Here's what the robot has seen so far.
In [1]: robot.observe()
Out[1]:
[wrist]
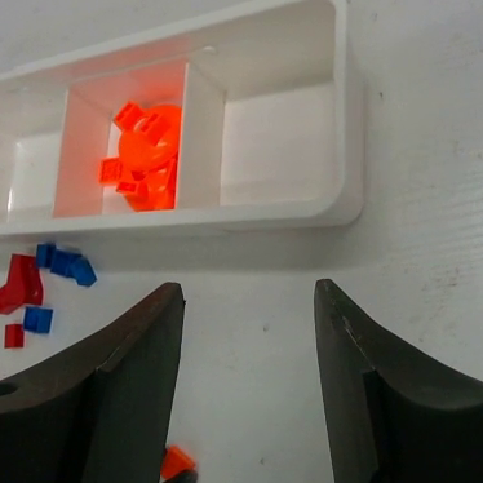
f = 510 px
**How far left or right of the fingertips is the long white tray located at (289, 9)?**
right 1.6 cm

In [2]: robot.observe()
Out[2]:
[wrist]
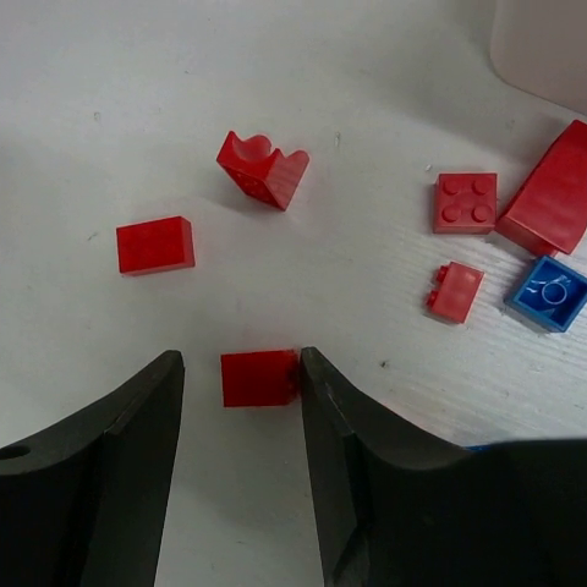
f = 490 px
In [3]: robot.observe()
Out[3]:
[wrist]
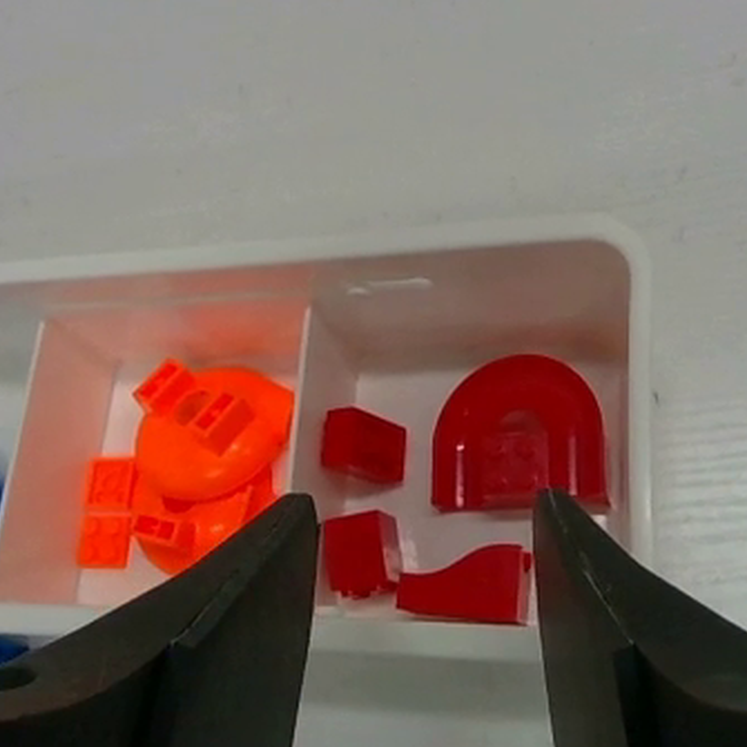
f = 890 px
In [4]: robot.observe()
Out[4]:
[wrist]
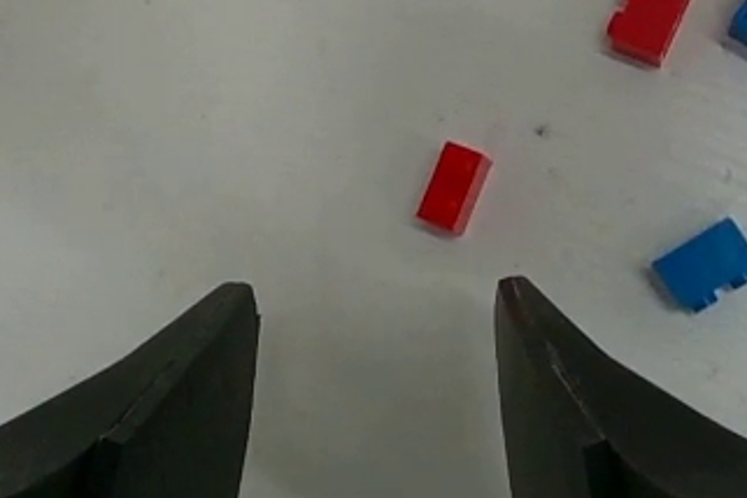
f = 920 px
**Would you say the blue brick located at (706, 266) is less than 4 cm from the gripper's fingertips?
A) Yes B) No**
B)

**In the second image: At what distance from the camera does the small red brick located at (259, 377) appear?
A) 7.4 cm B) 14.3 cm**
B)

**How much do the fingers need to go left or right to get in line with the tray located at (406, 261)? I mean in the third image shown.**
left 0.6 cm

